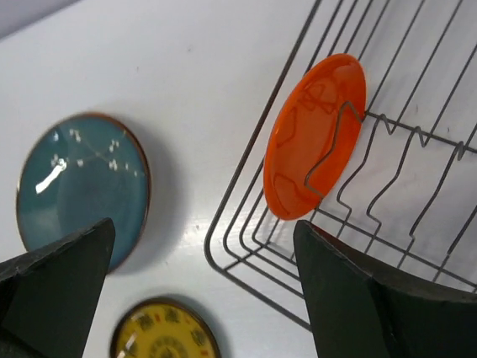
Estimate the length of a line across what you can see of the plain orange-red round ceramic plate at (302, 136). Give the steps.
True size ≈ 13.9 cm
Edges: (279, 217), (349, 55)
Size in pixels = √((349 - 279)² + (217 - 55)²) = 176 px
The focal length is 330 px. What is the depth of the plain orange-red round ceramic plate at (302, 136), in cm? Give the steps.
Depth = focal length × true size / size in pixels = 330 × 13.9 / 176 = 26.1 cm
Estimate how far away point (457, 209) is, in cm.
30.7
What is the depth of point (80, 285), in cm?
11.5
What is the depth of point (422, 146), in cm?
32.2
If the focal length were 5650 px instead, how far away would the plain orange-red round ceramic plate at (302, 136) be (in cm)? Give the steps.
Depth = focal length × true size / size in pixels = 5650 × 13.9 / 176 = 446.2 cm
